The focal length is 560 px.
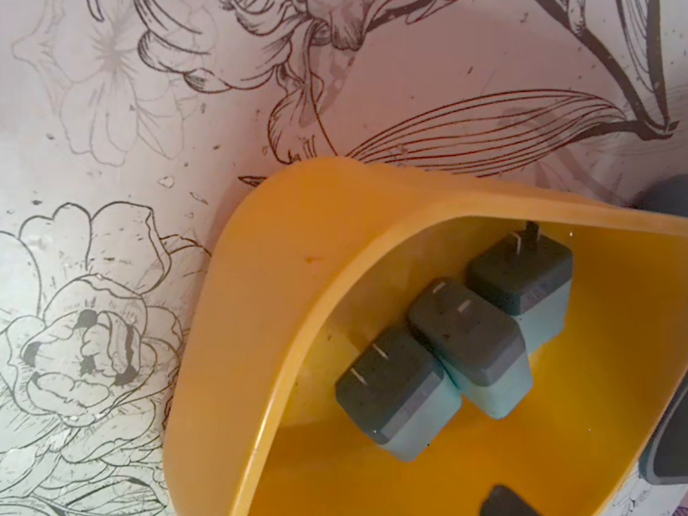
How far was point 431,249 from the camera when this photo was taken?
0.848 feet

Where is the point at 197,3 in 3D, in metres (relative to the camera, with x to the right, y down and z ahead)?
(-0.042, -0.067, 0.148)

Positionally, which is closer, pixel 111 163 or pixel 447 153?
pixel 111 163

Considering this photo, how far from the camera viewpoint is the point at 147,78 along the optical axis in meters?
0.148

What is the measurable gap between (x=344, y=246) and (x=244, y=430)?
5.1 centimetres

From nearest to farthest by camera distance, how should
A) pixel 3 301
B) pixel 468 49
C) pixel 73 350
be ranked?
pixel 3 301
pixel 73 350
pixel 468 49

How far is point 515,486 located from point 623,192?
15.9 centimetres

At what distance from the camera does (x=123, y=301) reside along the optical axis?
6.90 inches

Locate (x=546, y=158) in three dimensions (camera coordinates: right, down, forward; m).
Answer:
(0.091, -0.046, 0.286)

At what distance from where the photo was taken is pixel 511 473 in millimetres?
325

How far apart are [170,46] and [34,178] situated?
0.168 ft

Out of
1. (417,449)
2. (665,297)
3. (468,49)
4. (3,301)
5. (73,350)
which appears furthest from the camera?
(665,297)

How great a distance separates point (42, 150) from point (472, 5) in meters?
0.160

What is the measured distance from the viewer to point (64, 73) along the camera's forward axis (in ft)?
0.438

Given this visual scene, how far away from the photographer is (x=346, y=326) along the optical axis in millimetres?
247

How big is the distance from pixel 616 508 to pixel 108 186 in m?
0.601

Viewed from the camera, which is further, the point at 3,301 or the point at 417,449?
the point at 417,449

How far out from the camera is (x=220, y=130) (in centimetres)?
17.0

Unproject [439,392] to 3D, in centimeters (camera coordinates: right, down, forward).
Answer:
(3.7, 5.2, 25.5)

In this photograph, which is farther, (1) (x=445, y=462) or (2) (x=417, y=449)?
(1) (x=445, y=462)

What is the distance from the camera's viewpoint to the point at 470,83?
23.2 cm

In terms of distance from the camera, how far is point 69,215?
0.151m

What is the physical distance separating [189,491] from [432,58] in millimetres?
163
